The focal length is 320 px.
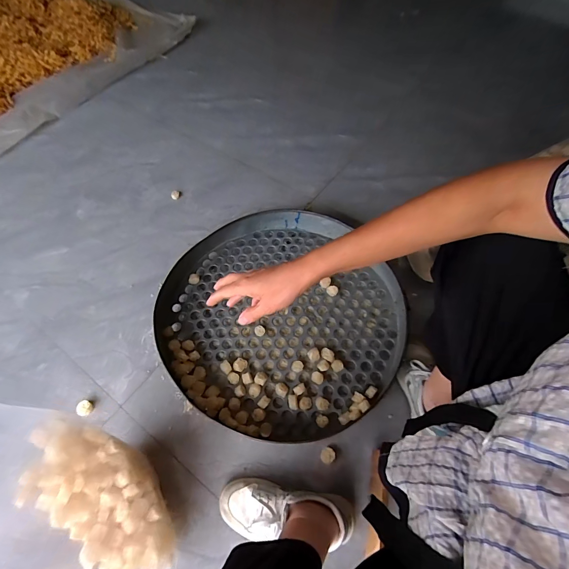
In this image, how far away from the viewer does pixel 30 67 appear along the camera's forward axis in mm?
1347

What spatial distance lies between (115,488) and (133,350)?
1.054 feet

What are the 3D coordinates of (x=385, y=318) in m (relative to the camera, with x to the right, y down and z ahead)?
(0.255, 0.086, 0.813)

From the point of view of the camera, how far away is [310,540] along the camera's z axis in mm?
501

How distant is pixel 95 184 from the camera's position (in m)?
1.055

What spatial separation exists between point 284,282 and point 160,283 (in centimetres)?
58.5

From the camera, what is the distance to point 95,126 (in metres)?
1.203

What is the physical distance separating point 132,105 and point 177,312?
0.945 metres

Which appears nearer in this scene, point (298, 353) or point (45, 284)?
point (298, 353)

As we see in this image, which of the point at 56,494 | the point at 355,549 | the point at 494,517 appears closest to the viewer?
the point at 494,517

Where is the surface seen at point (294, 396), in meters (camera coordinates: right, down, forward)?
(0.023, 0.248, 0.710)

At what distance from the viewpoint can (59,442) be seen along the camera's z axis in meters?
0.478

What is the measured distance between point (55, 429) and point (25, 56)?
165.7 cm

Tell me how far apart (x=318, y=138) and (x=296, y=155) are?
0.133 m

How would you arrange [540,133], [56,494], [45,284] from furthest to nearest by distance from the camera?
[540,133]
[45,284]
[56,494]

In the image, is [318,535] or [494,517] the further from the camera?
[318,535]

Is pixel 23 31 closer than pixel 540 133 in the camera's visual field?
No

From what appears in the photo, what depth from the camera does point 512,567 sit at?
0.608 feet

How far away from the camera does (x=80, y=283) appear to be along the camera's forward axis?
2.867 feet

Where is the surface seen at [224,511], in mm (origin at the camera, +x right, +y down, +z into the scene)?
(-110, 421, 596)

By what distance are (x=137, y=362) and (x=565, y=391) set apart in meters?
0.781

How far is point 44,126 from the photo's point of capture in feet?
3.966

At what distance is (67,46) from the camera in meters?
1.442
